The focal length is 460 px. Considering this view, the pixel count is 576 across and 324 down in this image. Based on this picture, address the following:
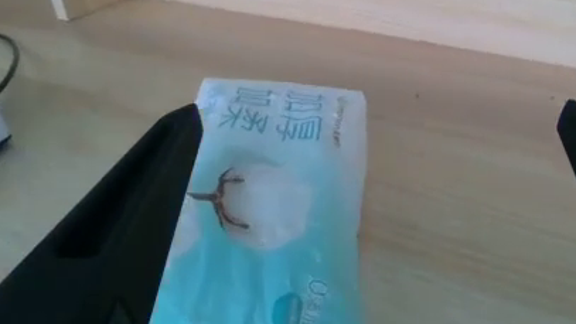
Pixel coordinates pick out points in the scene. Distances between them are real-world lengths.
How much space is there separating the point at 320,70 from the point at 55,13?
0.35 metres

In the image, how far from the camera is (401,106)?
367 mm

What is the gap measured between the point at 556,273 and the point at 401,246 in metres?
0.08

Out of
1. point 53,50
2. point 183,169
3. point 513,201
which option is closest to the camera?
point 183,169

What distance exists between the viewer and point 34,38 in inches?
20.68

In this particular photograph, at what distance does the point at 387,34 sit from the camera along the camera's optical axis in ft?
1.50

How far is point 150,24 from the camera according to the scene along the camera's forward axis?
0.54 meters

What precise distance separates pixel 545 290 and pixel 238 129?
0.576 feet

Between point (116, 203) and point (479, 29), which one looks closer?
point (116, 203)

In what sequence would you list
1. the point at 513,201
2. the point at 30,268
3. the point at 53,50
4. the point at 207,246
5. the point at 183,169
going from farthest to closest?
the point at 53,50
the point at 513,201
the point at 207,246
the point at 183,169
the point at 30,268

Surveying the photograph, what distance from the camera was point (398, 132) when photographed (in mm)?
341

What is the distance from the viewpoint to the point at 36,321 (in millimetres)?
70

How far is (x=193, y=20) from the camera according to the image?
53.8 cm

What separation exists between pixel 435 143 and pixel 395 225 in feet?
0.28

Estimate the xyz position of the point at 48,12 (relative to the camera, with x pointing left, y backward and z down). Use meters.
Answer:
(0.290, -0.594, -0.185)

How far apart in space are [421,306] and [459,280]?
2.7cm

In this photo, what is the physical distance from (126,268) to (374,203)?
0.22 metres

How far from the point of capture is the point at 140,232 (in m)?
0.09

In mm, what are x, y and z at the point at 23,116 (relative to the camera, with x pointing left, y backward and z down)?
(208, -393, -37)

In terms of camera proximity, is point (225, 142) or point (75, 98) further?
point (75, 98)

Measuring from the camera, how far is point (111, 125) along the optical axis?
0.37 meters

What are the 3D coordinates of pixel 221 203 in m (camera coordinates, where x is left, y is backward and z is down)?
(0.027, -0.198, 0.017)

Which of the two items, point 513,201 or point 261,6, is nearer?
point 513,201
